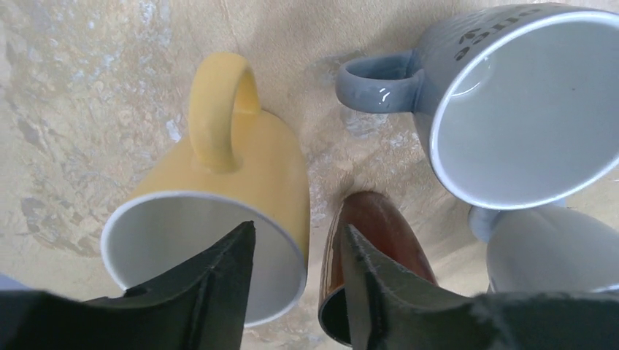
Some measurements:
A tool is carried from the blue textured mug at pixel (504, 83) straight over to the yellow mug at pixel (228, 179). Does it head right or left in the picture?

Left.

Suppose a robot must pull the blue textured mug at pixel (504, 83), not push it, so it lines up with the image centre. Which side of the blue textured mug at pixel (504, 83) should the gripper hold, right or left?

Left.

